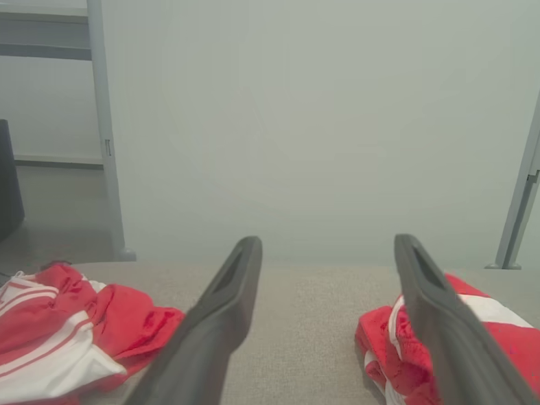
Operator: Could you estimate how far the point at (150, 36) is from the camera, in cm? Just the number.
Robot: 72.6
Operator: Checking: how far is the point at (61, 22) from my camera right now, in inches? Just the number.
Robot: 30.7
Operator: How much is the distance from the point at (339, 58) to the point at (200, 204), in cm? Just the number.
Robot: 44.3
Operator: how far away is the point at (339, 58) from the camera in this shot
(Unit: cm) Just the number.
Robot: 70.5
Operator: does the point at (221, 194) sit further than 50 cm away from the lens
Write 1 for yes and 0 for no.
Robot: 1
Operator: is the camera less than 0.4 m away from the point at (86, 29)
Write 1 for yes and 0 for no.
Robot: 0
